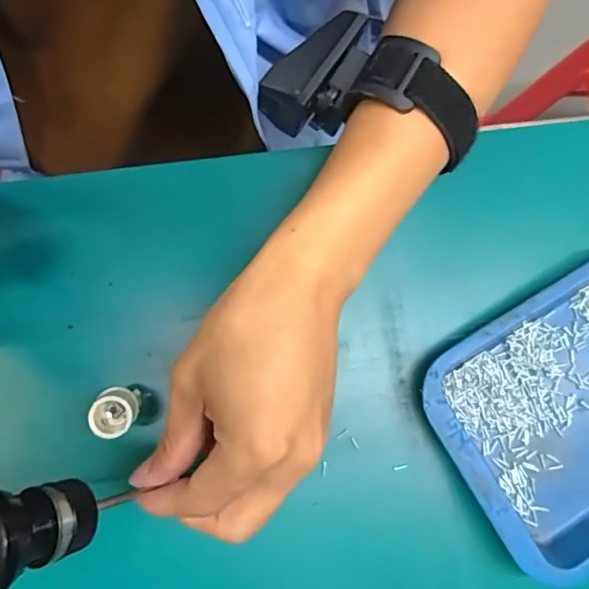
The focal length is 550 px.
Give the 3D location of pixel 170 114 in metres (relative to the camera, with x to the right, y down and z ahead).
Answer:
(-0.081, -0.118, 0.353)

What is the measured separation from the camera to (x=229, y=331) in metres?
0.22

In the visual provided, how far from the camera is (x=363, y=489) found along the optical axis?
0.942 feet

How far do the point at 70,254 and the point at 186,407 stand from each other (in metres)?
0.12

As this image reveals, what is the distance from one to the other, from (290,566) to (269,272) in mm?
156

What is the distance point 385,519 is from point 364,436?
1.64 inches

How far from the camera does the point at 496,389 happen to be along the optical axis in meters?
0.29

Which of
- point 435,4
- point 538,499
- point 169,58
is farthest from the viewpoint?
point 169,58

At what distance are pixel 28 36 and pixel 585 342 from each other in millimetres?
340

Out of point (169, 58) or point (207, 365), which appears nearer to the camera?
point (207, 365)

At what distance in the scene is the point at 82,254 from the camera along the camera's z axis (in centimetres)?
30.1

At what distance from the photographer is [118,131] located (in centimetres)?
36.3

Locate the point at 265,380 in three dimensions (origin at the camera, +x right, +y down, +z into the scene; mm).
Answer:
(-11, 33, 212)

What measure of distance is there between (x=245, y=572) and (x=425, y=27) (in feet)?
0.92

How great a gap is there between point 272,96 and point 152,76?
0.10 metres

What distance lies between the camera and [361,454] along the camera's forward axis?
290mm

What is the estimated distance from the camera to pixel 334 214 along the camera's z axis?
0.758ft

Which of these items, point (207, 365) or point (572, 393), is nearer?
point (207, 365)

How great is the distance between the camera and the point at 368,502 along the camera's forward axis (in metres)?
0.29

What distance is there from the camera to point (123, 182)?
0.31m

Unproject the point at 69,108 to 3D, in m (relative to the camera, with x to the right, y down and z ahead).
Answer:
(-0.140, -0.117, 0.340)

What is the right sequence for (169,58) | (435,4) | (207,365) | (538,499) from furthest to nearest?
(169,58) → (538,499) → (435,4) → (207,365)

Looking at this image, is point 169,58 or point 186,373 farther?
point 169,58
